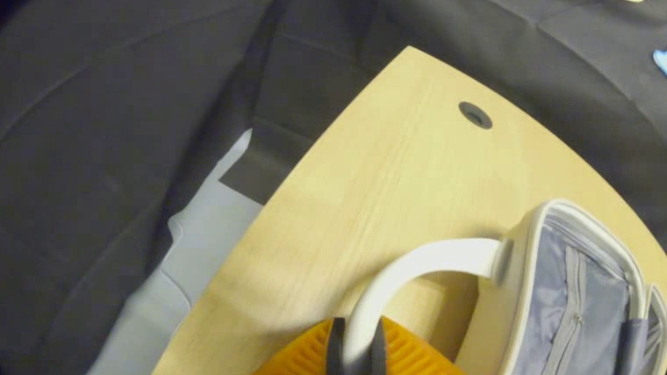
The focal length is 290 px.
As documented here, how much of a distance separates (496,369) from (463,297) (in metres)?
0.099

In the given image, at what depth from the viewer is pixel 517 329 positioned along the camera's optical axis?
11.2 cm

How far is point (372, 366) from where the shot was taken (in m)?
0.089

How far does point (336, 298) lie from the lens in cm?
18.0

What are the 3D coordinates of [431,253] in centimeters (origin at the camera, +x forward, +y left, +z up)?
(16.6, -6.2, -4.7)

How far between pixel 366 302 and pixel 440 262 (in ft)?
0.203

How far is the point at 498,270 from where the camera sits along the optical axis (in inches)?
6.60

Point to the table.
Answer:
(368,172)

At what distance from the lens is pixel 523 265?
0.473 ft

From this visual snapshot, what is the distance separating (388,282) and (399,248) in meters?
0.070

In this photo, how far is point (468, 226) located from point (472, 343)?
0.436 feet

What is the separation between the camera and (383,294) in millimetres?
140

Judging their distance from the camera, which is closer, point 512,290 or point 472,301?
point 512,290

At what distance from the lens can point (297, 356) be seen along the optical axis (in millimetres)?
98

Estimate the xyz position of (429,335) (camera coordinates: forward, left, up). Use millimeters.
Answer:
(174, -70, -125)

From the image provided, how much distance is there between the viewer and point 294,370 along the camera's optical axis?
0.287 feet
